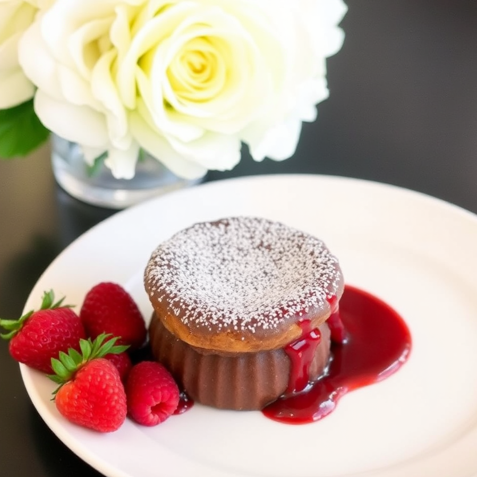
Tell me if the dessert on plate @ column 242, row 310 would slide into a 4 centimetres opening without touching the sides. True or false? False
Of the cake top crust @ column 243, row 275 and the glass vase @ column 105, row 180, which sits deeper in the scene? glass vase
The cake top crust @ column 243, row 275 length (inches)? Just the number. 3.0
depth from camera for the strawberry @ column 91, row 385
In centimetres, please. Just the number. 38.7
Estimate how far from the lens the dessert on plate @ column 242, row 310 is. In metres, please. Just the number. 0.421
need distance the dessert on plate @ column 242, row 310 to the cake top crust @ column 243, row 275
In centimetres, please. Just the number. 2.9
